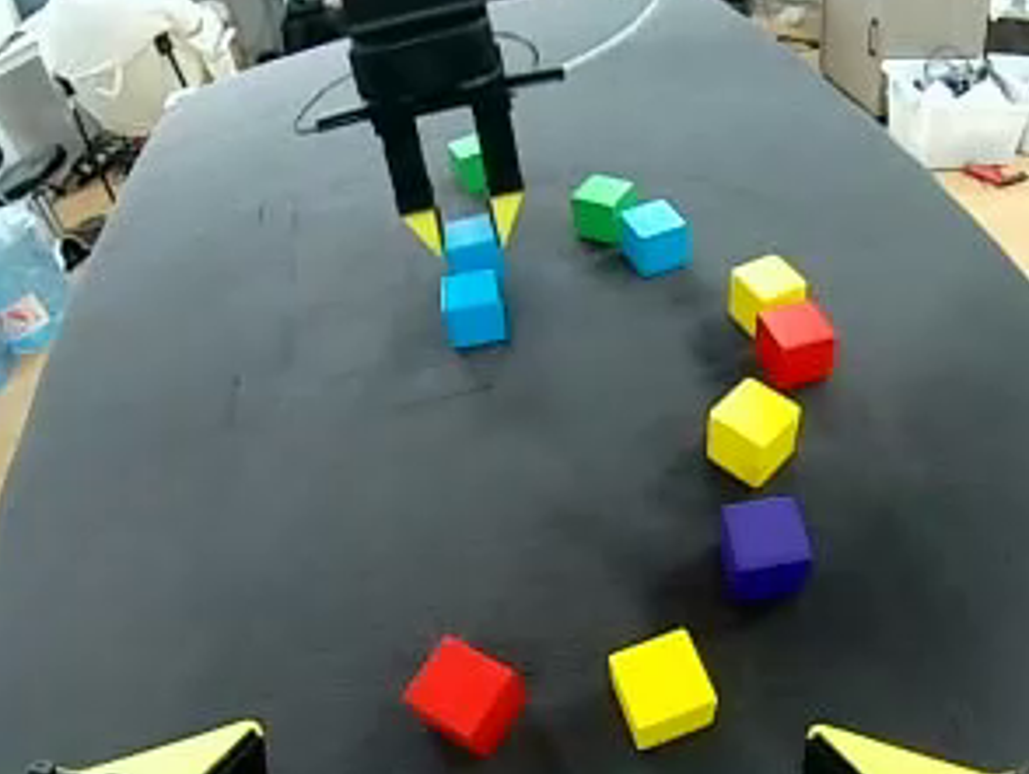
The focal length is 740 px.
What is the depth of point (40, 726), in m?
0.294
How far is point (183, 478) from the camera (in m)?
0.380
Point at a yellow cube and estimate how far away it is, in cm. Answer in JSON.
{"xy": [663, 688], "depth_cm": 24.6}
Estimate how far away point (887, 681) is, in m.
0.258
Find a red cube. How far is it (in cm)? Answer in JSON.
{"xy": [463, 695], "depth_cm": 25.4}
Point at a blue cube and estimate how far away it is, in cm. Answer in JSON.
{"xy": [656, 239], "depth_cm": 40.1}
